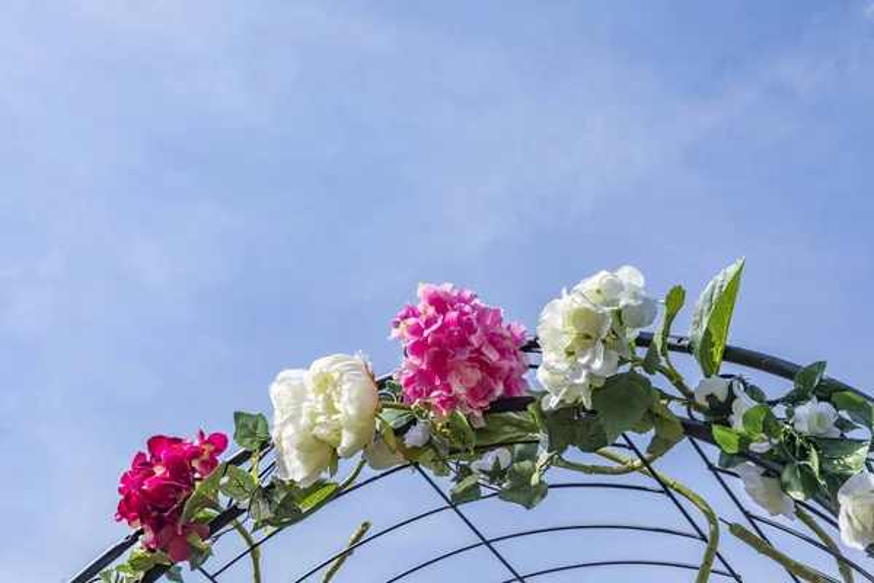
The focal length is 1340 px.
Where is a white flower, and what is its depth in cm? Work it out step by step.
Pixel: (322, 414)
Endpoints: (281, 478), (361, 354)
Apparent size = √((361 − 281)² + (478 − 354)²) = 148 px
True size ≈ 15.8 cm
Distance = focal length × true size ÷ apparent size = 1340 × 15.8 ÷ 148 = 143.1 cm
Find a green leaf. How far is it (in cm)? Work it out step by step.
Pixel: (714, 318)
Endpoints: (704, 375), (739, 260)
Apparent size = √((739 − 704)² + (375 − 260)²) = 120 px
True size ≈ 11.8 cm
Distance = focal length × true size ÷ apparent size = 1340 × 11.8 ÷ 120 = 131.8 cm
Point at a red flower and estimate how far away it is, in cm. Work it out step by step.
Pixel: (168, 490)
Endpoints: (146, 547), (198, 432)
Apparent size = √((198 − 146)² + (547 − 432)²) = 126 px
True size ≈ 15.2 cm
Distance = focal length × true size ÷ apparent size = 1340 × 15.2 ÷ 126 = 161.7 cm
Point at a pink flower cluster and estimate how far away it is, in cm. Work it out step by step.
Pixel: (458, 353)
Endpoints: (404, 309), (522, 395)
Apparent size = √((522 − 404)² + (395 − 309)²) = 146 px
True size ≈ 15.3 cm
Distance = focal length × true size ÷ apparent size = 1340 × 15.3 ÷ 146 = 140.4 cm
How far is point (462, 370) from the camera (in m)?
1.40
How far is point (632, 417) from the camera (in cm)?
130.0
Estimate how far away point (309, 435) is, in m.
1.43
